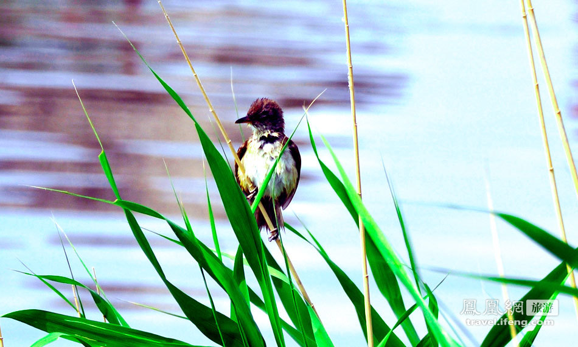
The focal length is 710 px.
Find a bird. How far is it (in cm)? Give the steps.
Position in the image: (264, 161)
Endpoints: (263, 97), (275, 238)
Span in pixels = sqrt((275 - 263)^2 + (238 - 97)^2) = 142 px
True span: about 13.3 cm
Depth = focal length * true span / span in pixels = 710 * 13.3 / 142 = 66.5 cm
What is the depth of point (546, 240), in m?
0.357
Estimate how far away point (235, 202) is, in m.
0.441
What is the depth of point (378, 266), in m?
0.476
